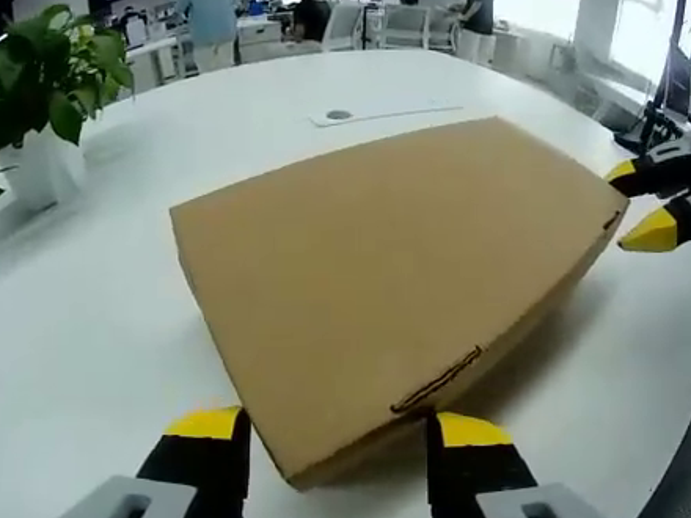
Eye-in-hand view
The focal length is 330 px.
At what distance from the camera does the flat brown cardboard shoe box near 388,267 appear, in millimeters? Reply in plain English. The flat brown cardboard shoe box near 388,267 has a depth from the camera of 129mm.
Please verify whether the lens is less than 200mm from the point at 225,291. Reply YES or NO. YES
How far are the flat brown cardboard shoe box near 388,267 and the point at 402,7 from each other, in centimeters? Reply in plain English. distance from the flat brown cardboard shoe box near 388,267 to the point at 402,7 is roughly 327.6cm
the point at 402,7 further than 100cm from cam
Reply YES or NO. YES
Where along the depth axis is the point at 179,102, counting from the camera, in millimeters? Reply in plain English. Relative to the camera, the point at 179,102 sits at a depth of 609mm.
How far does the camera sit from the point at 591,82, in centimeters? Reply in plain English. From the viewpoint of this photo, the point at 591,82 is 150.7cm away.
